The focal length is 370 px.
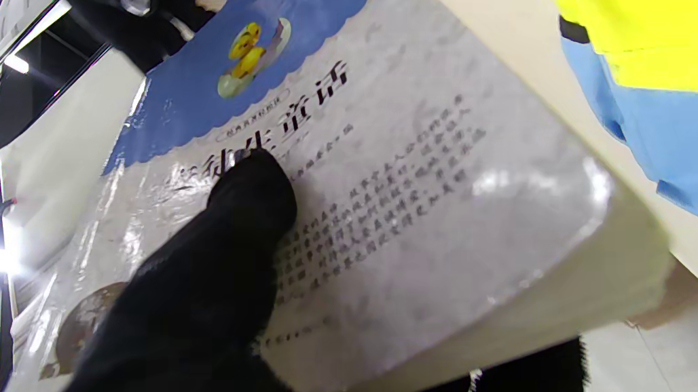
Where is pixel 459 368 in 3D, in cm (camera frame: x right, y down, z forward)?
(2.1, 3.2, 7.1)

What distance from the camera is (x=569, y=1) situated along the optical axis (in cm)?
18.9

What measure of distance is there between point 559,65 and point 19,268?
107.8 centimetres

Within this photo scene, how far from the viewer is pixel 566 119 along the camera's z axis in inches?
16.69

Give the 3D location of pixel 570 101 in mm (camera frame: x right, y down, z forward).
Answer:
(224, -96, 393)

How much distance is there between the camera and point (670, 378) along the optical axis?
1.425ft

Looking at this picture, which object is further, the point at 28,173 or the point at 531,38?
the point at 28,173

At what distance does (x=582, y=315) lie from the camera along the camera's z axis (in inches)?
2.68

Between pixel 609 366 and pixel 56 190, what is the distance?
1.126 meters

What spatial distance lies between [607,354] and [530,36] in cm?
37.7

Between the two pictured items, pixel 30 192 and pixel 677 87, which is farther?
pixel 30 192

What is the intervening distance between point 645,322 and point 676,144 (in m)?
0.354

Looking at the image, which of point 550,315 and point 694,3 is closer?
point 550,315

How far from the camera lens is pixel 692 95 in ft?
0.559

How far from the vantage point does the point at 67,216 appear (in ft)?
2.706

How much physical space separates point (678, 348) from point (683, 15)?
0.455 m

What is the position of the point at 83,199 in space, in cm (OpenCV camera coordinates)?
(-62.9, 0.9, 83.3)

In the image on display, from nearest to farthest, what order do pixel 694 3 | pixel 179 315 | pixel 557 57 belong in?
pixel 179 315 → pixel 694 3 → pixel 557 57

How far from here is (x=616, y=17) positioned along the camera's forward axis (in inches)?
6.34

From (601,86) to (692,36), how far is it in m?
0.076

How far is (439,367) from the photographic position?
71 millimetres

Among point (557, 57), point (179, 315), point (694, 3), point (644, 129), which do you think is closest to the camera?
point (179, 315)

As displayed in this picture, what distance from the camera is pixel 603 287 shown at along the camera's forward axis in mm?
67
